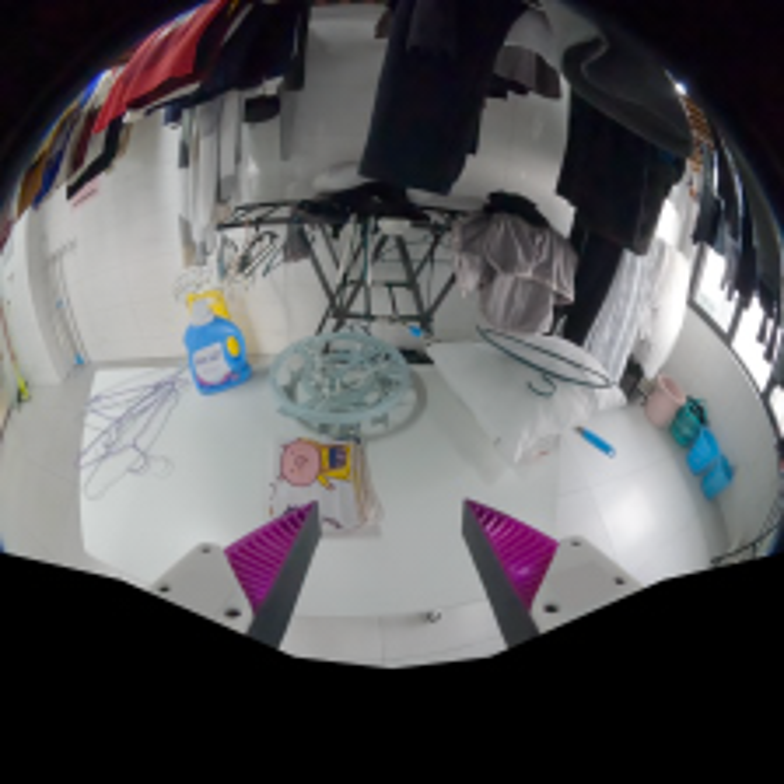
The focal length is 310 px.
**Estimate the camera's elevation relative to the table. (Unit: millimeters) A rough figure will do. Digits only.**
487

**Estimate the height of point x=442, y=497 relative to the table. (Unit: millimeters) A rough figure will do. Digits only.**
0

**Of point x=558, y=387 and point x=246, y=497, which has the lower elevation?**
point x=246, y=497

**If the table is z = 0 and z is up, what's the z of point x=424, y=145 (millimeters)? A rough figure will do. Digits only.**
536

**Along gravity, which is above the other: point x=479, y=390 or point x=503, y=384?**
point x=503, y=384

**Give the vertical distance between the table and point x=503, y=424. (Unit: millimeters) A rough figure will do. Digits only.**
90

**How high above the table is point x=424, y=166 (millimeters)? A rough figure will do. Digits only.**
505

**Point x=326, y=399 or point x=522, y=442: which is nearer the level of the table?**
point x=326, y=399

